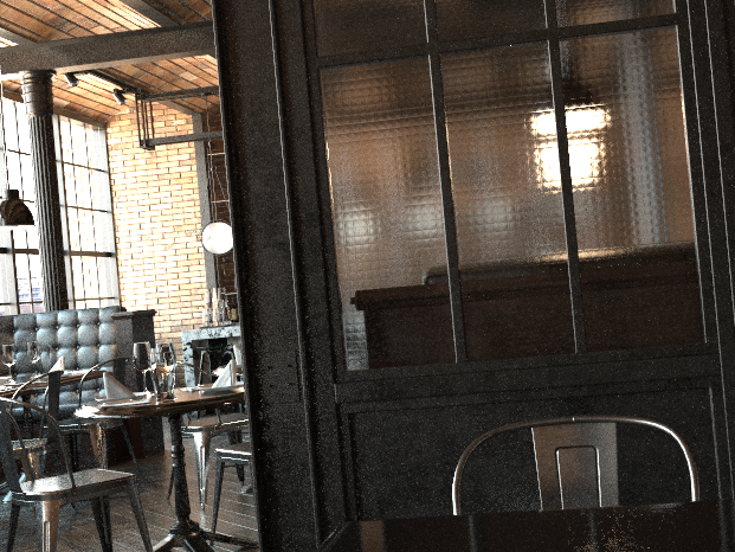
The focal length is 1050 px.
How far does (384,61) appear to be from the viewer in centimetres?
278

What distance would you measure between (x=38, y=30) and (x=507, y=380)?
7304mm

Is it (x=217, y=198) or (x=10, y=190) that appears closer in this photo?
(x=10, y=190)

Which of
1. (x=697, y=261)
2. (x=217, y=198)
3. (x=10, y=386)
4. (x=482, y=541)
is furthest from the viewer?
(x=217, y=198)

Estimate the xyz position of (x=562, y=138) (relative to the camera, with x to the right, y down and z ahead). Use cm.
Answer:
(50, -35, 267)

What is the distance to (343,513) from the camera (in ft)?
9.10

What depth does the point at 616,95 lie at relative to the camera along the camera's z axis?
8.74 ft

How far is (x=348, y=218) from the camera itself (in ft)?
9.17

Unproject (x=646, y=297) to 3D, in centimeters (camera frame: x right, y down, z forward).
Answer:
(71, 6, 265)

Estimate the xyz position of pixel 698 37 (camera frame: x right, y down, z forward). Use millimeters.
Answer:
(833, -599, 2600)

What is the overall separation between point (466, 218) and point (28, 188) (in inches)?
373

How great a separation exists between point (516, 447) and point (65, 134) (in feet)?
34.6

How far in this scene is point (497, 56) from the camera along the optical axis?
2.72 meters

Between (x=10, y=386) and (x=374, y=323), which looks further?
(x=10, y=386)

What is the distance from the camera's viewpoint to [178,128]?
13024 millimetres

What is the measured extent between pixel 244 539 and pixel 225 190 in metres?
8.80

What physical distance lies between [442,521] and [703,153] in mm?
1330

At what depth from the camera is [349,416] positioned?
2793 millimetres

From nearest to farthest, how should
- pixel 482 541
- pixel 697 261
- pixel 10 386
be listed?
pixel 482 541, pixel 697 261, pixel 10 386

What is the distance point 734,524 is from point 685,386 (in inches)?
44.1

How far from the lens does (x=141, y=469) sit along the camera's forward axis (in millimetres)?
7712

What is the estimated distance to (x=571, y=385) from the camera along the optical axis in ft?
8.73

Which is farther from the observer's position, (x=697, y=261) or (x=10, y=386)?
(x=10, y=386)
